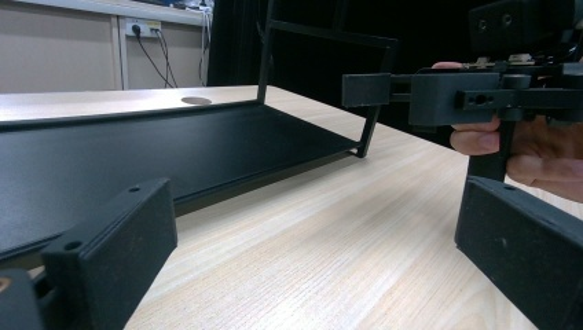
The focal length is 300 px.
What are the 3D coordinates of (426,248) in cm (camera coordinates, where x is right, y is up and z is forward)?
(10.6, -6.4, 23.2)

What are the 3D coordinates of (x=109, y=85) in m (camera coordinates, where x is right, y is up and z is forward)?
(-0.909, 0.397, 1.480)

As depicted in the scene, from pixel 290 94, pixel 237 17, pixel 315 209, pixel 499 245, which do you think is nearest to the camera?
pixel 499 245

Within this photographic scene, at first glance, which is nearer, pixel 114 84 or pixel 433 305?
pixel 433 305

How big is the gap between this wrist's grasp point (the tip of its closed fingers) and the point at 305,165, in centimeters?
22.8

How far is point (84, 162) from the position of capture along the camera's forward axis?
265 millimetres

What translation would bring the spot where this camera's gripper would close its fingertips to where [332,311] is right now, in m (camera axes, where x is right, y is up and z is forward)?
(0.013, -0.075, 0.054)

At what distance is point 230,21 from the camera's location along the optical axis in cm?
137.0

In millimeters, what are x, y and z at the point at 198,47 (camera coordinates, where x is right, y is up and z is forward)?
(-542, 690, 1739)

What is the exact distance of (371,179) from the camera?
12.97 inches

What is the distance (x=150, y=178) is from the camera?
257 millimetres

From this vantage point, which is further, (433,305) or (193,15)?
(193,15)

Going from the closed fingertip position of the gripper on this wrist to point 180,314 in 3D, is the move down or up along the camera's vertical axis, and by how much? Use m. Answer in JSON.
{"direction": "down", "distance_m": 0.069}

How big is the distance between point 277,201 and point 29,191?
186 millimetres

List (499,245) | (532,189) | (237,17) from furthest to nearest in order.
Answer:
(237,17) → (532,189) → (499,245)

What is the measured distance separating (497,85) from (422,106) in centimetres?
5.1

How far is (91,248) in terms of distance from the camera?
0.192 ft

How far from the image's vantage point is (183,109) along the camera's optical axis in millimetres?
410

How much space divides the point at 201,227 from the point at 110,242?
159 mm

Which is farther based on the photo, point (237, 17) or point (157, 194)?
point (237, 17)

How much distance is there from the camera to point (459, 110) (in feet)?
0.620

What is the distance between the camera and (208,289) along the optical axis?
170 mm

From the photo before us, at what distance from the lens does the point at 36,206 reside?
0.205 meters

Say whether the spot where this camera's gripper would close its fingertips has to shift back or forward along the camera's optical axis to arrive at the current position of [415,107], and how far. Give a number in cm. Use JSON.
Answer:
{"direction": "forward", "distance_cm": 8.2}

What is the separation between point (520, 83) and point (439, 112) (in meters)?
0.053

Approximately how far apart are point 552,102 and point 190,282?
23.8 cm

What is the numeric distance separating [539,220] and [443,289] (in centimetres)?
14.9
